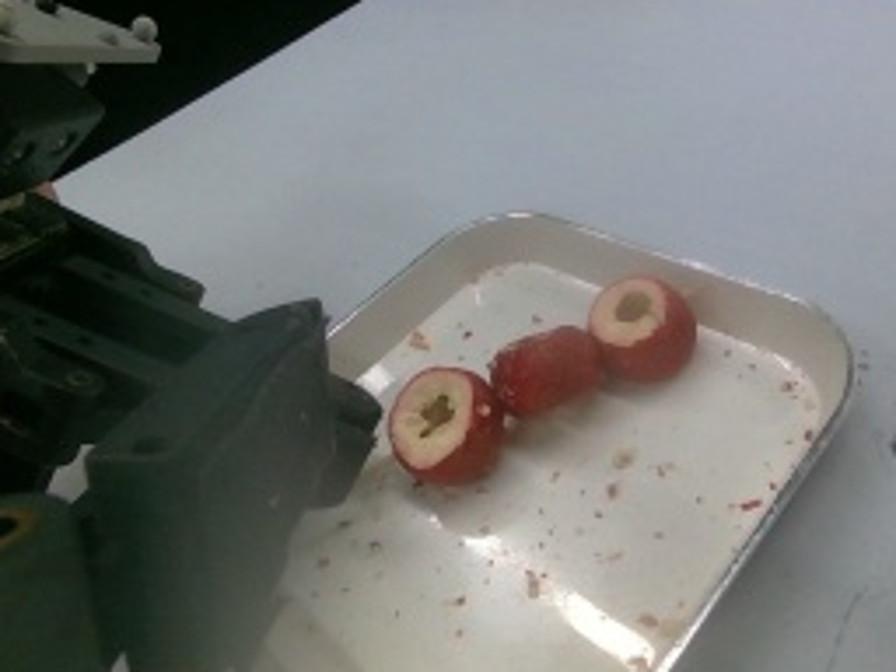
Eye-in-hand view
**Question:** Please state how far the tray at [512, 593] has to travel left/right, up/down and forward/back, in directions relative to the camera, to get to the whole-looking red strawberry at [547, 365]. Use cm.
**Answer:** 0.8 right, 5.2 up, 1.8 forward

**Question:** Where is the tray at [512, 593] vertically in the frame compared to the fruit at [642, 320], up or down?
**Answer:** down

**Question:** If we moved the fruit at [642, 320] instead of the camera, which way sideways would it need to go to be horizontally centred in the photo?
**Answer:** left

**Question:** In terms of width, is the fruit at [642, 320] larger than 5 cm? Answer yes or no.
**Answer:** no

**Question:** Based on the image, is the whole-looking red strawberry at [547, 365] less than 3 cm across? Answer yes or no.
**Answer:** yes

